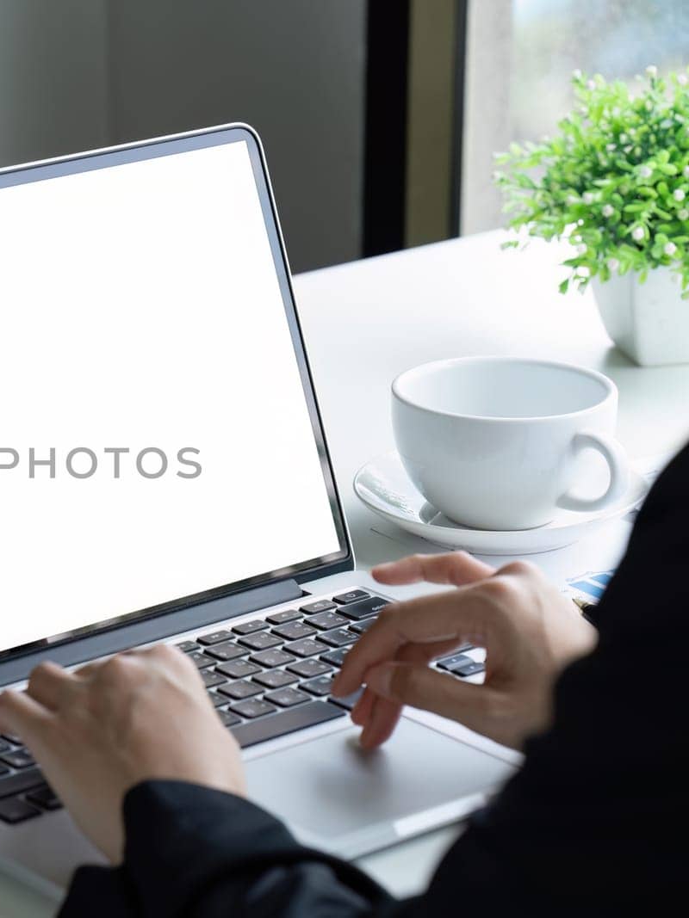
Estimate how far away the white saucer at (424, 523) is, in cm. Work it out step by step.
Opposite edges: (351, 486), (634, 506)
Actual size ≈ 12.2 cm
Size in pixels = √((634 − 351)² + (506 − 486)²) = 284 px
Focal length ≈ 3680 px
Depth = focal length × actual size ÷ size in pixels = 3680 × 12.2 ÷ 284 = 158.1 cm
